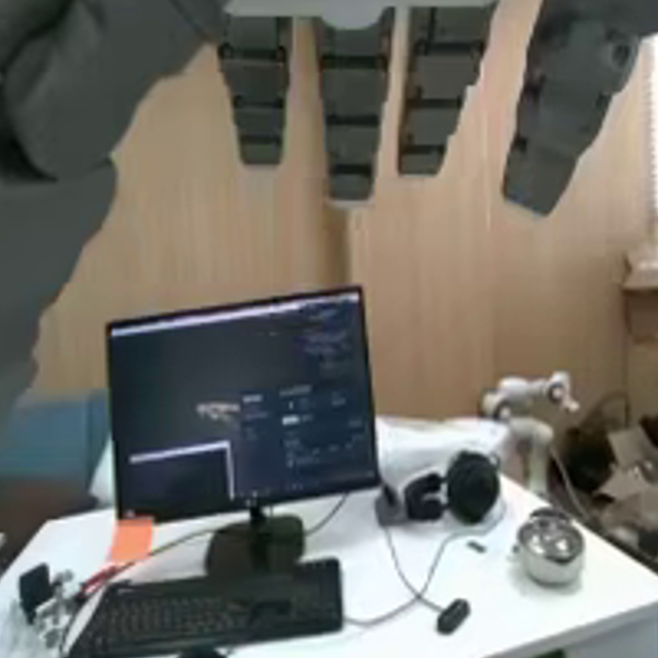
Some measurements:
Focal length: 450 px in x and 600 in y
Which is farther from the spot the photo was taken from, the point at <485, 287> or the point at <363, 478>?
The point at <485, 287>.

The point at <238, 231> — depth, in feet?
8.5 feet.

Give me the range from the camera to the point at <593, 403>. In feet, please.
9.8 feet.

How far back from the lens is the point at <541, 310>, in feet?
9.5 feet.

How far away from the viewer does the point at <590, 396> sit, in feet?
9.8 feet.

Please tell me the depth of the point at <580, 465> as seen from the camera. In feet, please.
9.2 feet.

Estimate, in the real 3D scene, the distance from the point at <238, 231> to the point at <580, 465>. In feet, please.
7.7 feet.

